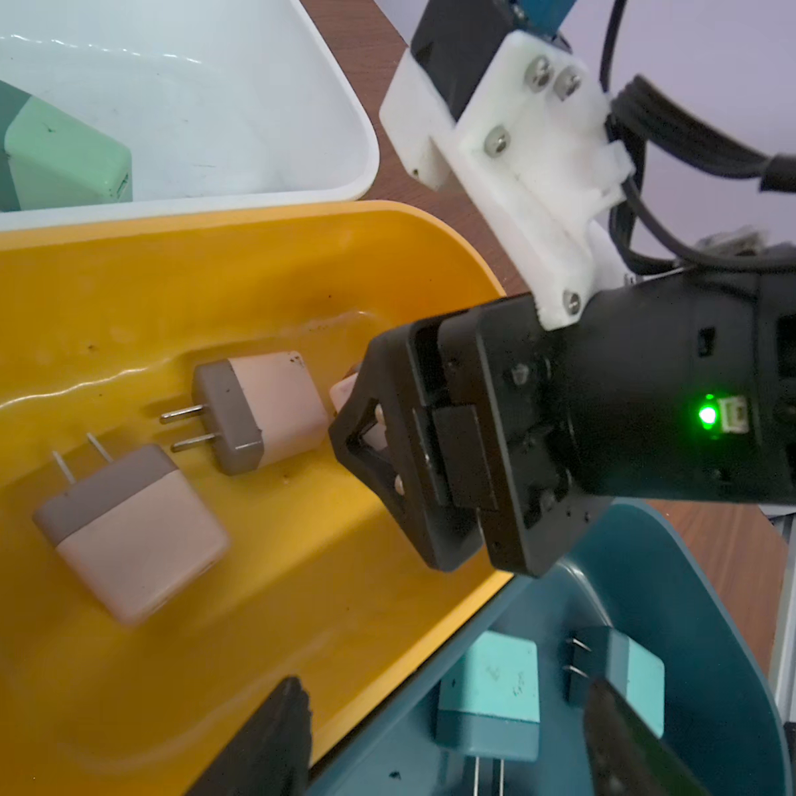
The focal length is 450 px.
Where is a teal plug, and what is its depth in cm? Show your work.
Location: (609, 656)
Endpoints: (572, 658), (664, 693)
Size in pixels = sqrt((664 - 572)^2 + (693 - 658)^2) = 98 px
Real size ≈ 5.0 cm
Distance from the camera = focal length * real size / size in pixels = 450 * 5.0 / 98 = 23.0 cm
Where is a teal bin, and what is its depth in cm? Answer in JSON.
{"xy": [631, 582], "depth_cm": 25.1}
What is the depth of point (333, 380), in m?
0.233
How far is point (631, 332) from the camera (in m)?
0.106
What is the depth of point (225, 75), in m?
0.254
